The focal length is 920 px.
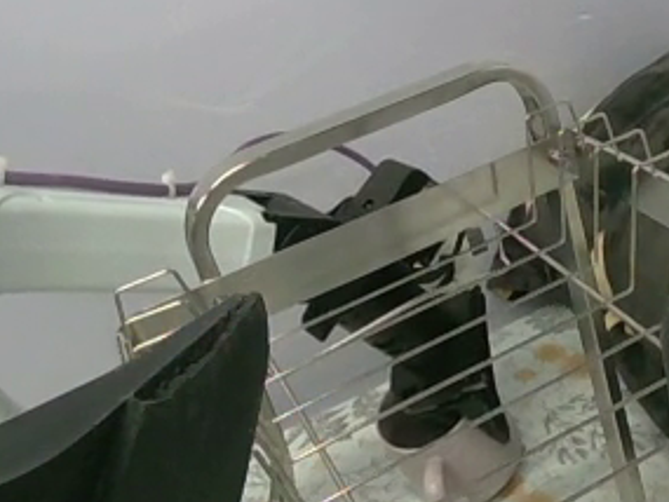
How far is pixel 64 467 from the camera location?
0.283 ft

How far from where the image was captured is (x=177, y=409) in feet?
0.360

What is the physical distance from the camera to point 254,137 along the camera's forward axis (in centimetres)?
85.9

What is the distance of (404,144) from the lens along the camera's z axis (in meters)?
0.911

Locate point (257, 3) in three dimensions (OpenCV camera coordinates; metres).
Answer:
(-0.066, -0.217, 0.810)

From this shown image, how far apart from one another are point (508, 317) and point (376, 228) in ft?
1.765

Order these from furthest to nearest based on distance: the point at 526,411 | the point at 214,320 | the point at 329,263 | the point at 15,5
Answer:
the point at 526,411
the point at 15,5
the point at 329,263
the point at 214,320

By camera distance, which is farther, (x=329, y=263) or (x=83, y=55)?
(x=83, y=55)

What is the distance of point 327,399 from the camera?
0.950 m

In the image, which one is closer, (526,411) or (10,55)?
(10,55)

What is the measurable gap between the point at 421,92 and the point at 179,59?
421 millimetres

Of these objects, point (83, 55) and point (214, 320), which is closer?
point (214, 320)

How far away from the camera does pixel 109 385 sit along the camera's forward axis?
0.111 meters

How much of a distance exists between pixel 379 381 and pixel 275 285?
1.683 feet

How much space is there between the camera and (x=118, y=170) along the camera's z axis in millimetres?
835

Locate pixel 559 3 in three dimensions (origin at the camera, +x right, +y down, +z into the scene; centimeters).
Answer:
(22.7, -25.0, 89.5)

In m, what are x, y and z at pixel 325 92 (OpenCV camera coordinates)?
(-0.007, -0.148, 0.862)

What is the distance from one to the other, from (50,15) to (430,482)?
487 mm

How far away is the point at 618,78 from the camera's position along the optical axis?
95.1 centimetres

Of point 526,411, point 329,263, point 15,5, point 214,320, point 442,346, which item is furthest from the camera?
point 526,411

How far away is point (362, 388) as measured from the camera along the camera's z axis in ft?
3.117

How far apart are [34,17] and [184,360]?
0.712m

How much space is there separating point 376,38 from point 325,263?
440 millimetres
